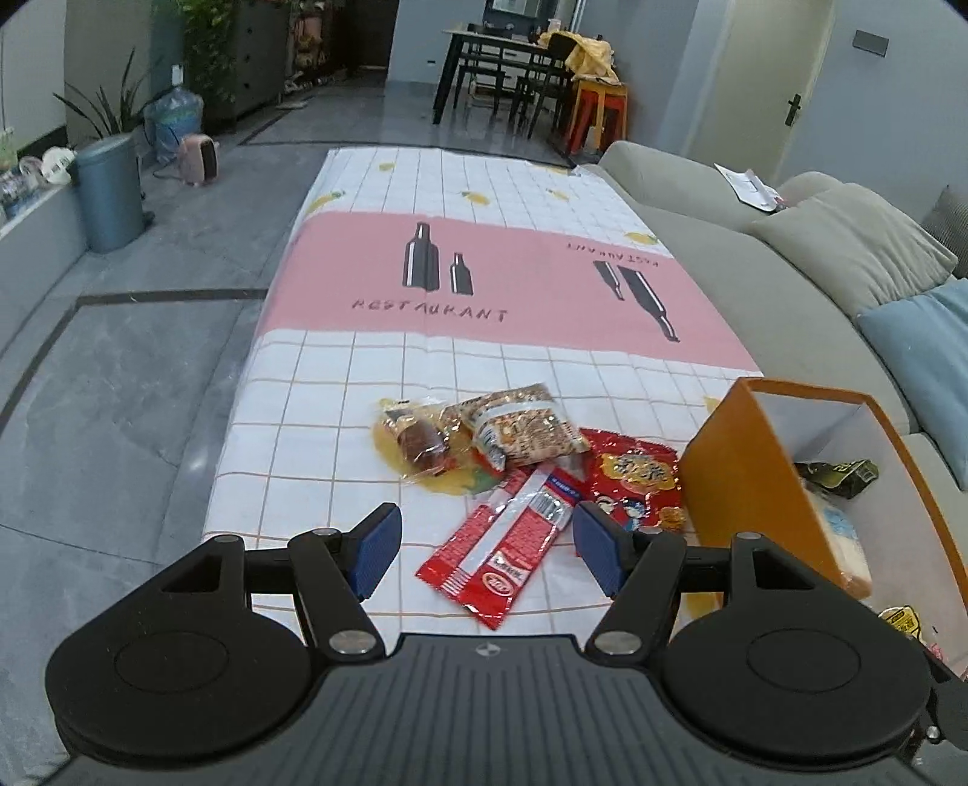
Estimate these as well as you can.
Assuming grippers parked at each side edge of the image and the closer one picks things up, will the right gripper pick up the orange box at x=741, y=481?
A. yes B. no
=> A
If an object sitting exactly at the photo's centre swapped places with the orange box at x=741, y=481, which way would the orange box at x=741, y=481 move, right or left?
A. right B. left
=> B
